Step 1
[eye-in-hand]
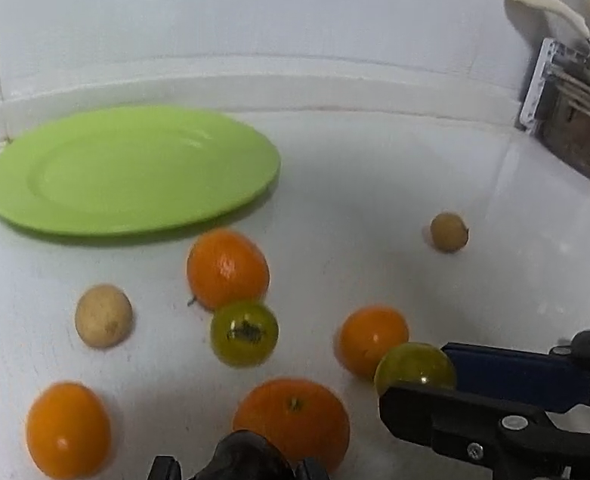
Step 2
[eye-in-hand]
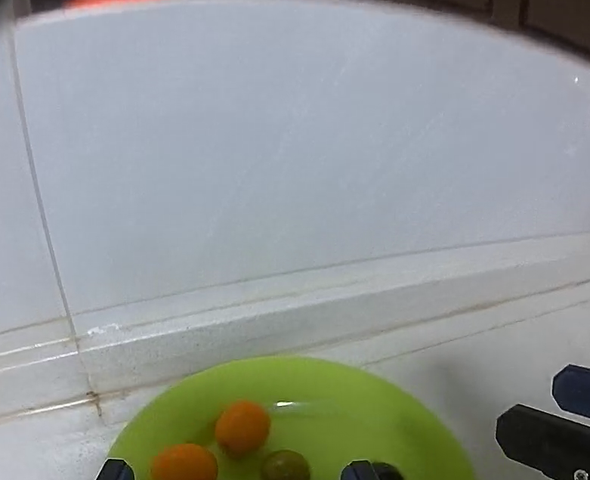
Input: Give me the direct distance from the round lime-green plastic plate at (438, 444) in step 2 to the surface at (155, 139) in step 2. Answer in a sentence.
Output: The estimated distance from the surface at (155, 139) in step 2 to the round lime-green plastic plate at (438, 444) in step 2 is 24 centimetres.
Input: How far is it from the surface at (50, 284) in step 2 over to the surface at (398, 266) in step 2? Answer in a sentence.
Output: The straight-line distance between the surface at (50, 284) in step 2 and the surface at (398, 266) in step 2 is 26 centimetres.
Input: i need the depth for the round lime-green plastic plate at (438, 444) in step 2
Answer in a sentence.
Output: The estimated depth of the round lime-green plastic plate at (438, 444) in step 2 from the camera is 26 centimetres.
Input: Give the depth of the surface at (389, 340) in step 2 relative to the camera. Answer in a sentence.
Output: The distance from the camera to the surface at (389, 340) in step 2 is 36 centimetres.
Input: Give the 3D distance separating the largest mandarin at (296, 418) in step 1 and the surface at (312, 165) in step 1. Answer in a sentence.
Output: From the largest mandarin at (296, 418) in step 1 to the surface at (312, 165) in step 1 it is 27 centimetres.
